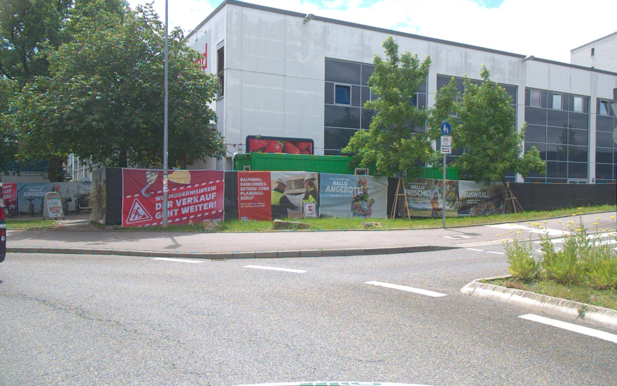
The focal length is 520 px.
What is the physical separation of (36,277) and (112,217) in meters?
8.45

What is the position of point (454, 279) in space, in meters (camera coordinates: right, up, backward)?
(2.36, -1.42, -8.66)

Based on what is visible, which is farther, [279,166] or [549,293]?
[279,166]

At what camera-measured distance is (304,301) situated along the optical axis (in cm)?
718

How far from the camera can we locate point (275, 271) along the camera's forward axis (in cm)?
977

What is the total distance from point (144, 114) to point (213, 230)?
4.21m

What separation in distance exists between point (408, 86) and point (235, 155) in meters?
8.11

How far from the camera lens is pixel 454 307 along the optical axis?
6.68 meters

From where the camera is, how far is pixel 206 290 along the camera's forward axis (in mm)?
8097

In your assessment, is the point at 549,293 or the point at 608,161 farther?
the point at 608,161

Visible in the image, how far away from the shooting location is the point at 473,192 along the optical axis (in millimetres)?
25297

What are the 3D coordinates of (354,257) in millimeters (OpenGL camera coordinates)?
(917, -1429, -11505)

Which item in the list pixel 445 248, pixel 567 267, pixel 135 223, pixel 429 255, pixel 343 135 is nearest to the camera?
pixel 567 267

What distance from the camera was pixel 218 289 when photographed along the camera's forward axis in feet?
26.8

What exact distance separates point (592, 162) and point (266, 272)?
37491 mm

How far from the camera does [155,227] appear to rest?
17.0 metres

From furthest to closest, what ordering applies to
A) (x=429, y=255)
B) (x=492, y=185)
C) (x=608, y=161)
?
(x=608, y=161)
(x=492, y=185)
(x=429, y=255)

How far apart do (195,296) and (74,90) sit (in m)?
11.6

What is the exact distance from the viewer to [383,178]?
2290cm

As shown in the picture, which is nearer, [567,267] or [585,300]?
[585,300]

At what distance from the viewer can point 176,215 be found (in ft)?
60.4

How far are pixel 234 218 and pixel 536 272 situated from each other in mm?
12959

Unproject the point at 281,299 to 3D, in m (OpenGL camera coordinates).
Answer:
(-0.45, -1.48, -7.35)
